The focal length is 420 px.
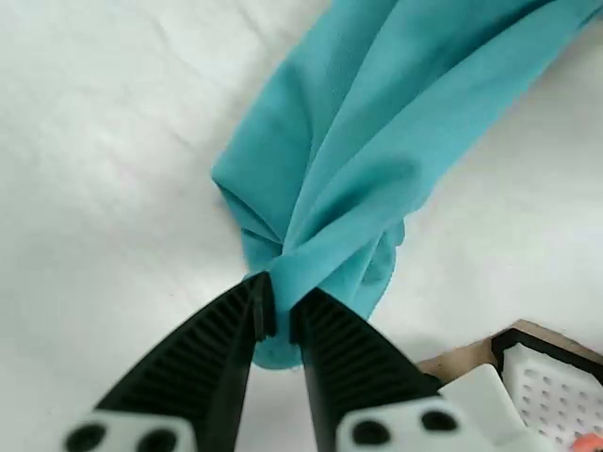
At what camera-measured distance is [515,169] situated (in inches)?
7.74

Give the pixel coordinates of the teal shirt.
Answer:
(331, 180)

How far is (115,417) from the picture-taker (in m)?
0.074

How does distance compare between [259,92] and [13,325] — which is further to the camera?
[13,325]

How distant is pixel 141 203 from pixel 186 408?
0.510 ft

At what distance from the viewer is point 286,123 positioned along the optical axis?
0.183m

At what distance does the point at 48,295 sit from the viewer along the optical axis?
24.2cm

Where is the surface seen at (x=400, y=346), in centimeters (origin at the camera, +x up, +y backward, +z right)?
(-6.6, -23.3, 5.5)

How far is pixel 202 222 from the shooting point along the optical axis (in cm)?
21.8

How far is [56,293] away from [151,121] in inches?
4.59

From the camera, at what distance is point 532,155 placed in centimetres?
19.4

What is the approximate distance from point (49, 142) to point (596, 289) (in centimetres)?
28.1

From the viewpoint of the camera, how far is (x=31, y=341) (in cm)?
25.4

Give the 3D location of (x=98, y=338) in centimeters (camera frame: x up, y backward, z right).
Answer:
(-6.6, -24.9, -11.7)

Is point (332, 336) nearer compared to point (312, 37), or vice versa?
point (332, 336)

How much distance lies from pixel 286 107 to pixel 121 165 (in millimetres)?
90

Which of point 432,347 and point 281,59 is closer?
point 281,59

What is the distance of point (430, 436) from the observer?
7.1cm
